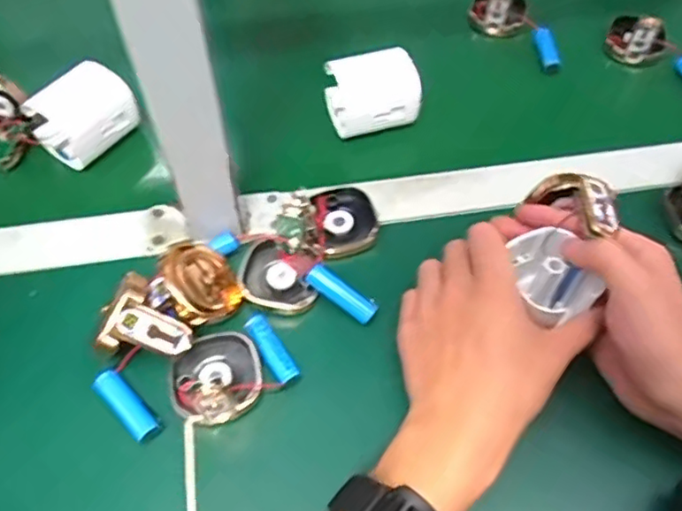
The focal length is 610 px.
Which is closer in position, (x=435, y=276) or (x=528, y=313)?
(x=528, y=313)

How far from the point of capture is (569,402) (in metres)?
0.375

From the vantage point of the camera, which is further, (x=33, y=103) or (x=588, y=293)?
(x=33, y=103)

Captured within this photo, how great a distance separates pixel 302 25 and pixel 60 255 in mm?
454

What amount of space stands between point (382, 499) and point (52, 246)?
30.1 cm

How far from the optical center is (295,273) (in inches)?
16.47

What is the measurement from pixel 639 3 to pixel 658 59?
391 mm

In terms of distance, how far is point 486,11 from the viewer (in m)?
0.577

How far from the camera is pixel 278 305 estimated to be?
403 mm

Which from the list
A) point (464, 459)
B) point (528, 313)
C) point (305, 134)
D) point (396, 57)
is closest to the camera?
point (464, 459)

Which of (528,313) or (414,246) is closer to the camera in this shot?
(528,313)

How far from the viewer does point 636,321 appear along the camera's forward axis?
32.7cm

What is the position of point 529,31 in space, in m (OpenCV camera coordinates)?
(0.177, -0.211, 0.577)

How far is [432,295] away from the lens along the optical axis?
368 mm

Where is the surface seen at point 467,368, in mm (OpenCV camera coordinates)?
(68, 61, 331)

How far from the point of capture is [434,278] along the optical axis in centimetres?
38.4

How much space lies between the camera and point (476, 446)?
313 millimetres

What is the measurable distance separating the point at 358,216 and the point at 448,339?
13.8 cm

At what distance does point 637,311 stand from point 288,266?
21.9cm

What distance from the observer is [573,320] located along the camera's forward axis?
35.2 centimetres

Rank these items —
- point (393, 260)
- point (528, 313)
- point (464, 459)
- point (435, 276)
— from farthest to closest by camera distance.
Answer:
point (393, 260)
point (435, 276)
point (528, 313)
point (464, 459)

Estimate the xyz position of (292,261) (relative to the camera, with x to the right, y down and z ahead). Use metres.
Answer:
(-0.034, 0.004, 0.431)

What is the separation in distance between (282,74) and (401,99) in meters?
0.340
